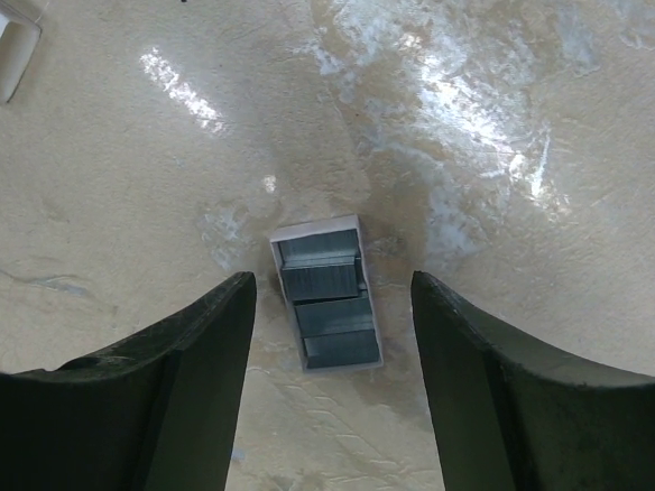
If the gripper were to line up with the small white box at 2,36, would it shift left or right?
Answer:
The small white box at 2,36? left.
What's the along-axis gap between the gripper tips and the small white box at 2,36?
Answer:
Approx. 4.9 cm.
